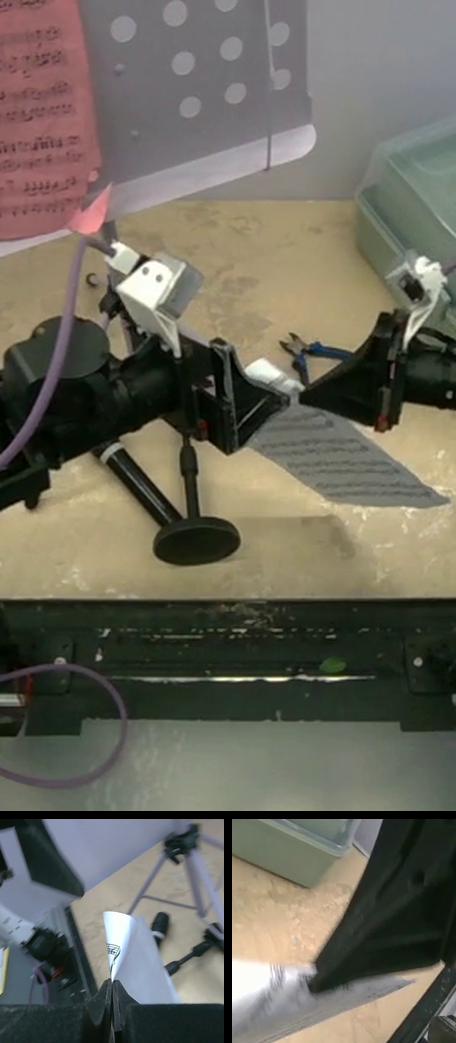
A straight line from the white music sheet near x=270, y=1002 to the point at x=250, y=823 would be 411 mm long.
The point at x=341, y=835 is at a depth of 576 mm.
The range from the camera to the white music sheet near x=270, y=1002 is 204 mm.
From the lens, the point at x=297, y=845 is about 581 mm away.
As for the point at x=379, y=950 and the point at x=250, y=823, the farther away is the point at x=250, y=823.
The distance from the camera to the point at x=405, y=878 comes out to 208 mm.
